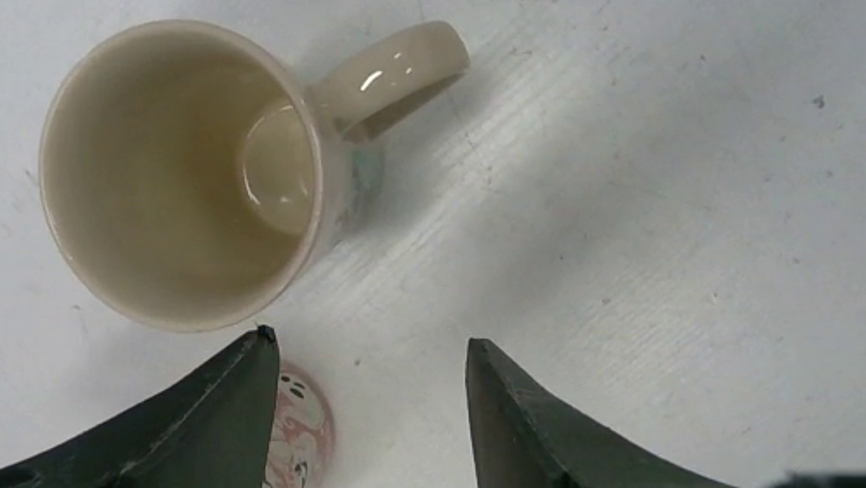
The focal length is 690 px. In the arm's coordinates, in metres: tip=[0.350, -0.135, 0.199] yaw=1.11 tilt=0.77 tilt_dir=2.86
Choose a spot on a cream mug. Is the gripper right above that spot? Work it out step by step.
Cream mug: pixel (177, 169)
Going straight down, the gripper lands at: (453, 257)
Offset right in the picture ~ -0.103 m
Offset up in the picture ~ 0.041 m
Picture right, in the arm's axes = (cos(yaw), sin(yaw)) = (cos(1.11), sin(1.11)) = (0.445, 0.896)
Picture up, in the arm's axes = (-sin(yaw), cos(yaw)) = (-0.896, 0.445)
Move = offset right * picture right + offset up * picture up = -0.103 * (0.445, 0.896) + 0.041 * (-0.896, 0.445) = (-0.083, -0.074) m
Target = tip + move = (0.350, -0.135) + (-0.083, -0.074) = (0.267, -0.209) m
Length of the move = sqrt((-0.083)**2 + (-0.074)**2) = 0.111 m
Lined up (within 0.02 m)? 0.111 >= 0.02, so no
